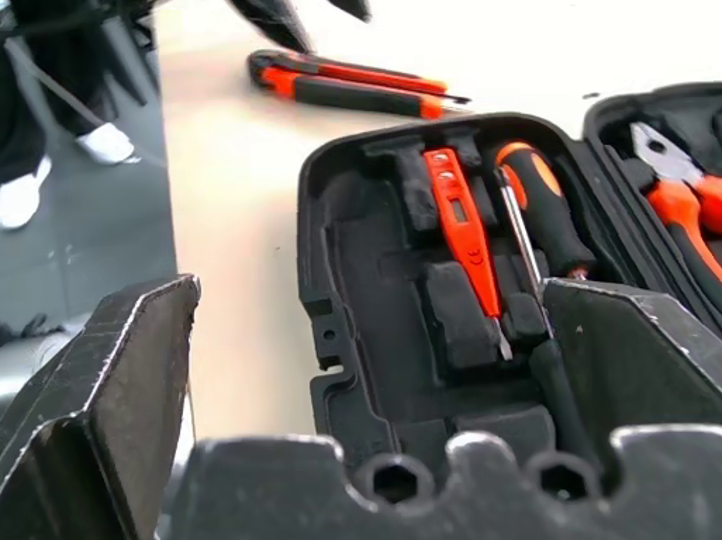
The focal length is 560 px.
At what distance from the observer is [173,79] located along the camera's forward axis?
1.301 feet

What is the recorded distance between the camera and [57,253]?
1287 mm

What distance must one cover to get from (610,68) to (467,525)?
39.2 centimetres

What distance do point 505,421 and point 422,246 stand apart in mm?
100

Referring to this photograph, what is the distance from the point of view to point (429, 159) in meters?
0.288

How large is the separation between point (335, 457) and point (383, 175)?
0.843ft

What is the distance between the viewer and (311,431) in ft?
0.740

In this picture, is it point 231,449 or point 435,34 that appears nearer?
point 231,449

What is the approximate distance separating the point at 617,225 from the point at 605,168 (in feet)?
0.120

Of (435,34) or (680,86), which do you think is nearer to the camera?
(680,86)

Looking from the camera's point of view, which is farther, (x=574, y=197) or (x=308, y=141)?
(x=308, y=141)

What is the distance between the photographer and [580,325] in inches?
3.59

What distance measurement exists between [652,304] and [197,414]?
19.8cm

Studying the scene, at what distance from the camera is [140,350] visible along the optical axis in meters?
0.071

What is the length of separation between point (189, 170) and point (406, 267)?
152 mm

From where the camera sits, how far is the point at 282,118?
358 mm

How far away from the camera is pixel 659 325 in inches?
2.85

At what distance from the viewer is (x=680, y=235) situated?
24.5 cm

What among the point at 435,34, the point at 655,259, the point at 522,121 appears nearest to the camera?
the point at 655,259

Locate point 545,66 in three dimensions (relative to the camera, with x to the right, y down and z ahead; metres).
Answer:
(0.123, -0.136, 0.377)

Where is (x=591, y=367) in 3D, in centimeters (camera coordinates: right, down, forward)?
(3.6, 1.5, 8.9)

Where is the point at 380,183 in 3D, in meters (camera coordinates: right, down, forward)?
(0.011, -0.046, 0.300)

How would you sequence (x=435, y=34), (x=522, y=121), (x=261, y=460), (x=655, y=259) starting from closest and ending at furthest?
(x=261, y=460) → (x=655, y=259) → (x=522, y=121) → (x=435, y=34)
